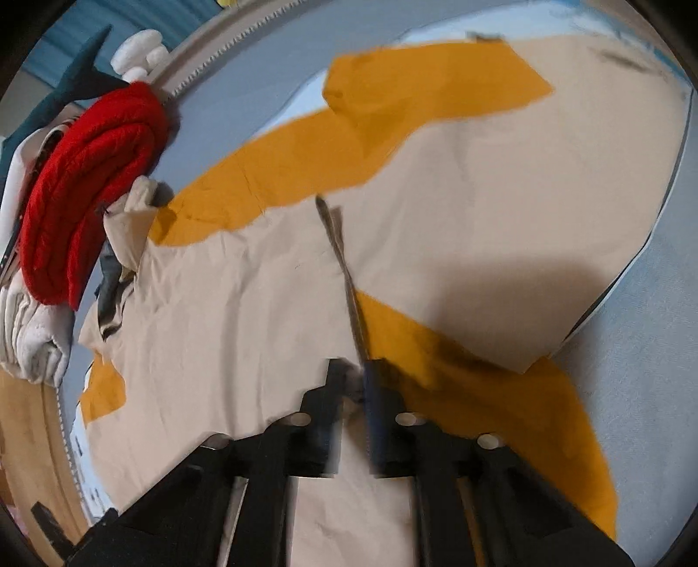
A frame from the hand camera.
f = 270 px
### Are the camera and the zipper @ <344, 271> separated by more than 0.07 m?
Yep

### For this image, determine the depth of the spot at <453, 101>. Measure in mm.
112 mm

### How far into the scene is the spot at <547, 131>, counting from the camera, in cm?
9.5 cm

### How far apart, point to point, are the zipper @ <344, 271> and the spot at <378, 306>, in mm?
26 mm

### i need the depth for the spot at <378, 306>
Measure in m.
0.120 m

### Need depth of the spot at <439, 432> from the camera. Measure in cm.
7.2 cm

